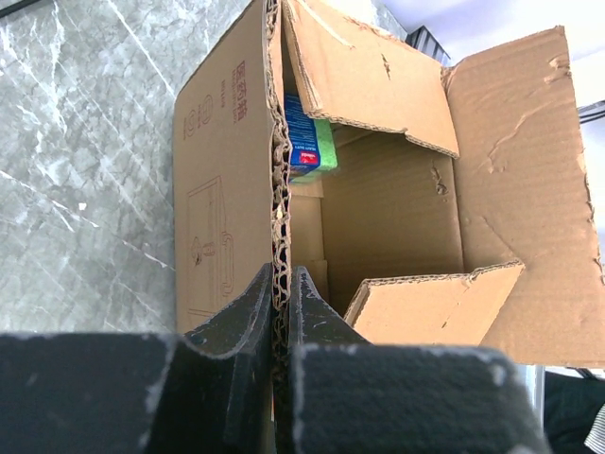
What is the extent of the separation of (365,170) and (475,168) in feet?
0.369

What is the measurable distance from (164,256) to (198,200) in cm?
12.7

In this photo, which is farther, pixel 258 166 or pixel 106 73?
pixel 106 73

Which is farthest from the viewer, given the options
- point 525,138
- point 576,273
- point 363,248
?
point 363,248

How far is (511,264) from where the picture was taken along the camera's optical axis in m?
0.262

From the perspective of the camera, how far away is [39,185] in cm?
29.8

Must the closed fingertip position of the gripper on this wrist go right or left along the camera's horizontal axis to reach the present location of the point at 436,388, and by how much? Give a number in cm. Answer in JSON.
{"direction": "right", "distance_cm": 1.7}

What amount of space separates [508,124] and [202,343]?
11.93 inches

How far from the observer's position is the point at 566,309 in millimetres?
254

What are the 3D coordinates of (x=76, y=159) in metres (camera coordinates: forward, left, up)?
(0.318, 0.195, 0.061)

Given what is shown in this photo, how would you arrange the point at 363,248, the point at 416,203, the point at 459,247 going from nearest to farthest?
the point at 459,247 → the point at 416,203 → the point at 363,248

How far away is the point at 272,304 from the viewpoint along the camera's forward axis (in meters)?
0.100

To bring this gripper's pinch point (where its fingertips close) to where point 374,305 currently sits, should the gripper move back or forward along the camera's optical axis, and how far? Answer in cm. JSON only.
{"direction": "forward", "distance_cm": 2.7}

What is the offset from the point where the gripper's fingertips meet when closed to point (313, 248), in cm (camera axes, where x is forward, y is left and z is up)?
(28.4, -2.0, -0.4)

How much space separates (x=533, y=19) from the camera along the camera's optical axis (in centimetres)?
65.0

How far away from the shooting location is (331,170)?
393 millimetres

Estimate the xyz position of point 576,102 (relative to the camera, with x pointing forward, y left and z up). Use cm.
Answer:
(26.3, -19.8, 9.1)

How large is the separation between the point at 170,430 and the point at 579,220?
30.3cm

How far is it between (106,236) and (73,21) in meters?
0.202

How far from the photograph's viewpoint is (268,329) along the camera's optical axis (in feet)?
0.272

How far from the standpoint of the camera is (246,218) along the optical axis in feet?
0.585

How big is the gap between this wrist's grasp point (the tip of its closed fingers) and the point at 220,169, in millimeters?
90

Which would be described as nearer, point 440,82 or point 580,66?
point 440,82

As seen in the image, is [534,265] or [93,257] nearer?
[534,265]

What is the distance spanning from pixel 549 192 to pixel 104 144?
14.58 inches

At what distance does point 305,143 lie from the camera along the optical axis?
357mm

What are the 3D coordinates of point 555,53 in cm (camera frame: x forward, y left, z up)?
(27.1, -18.8, 13.0)
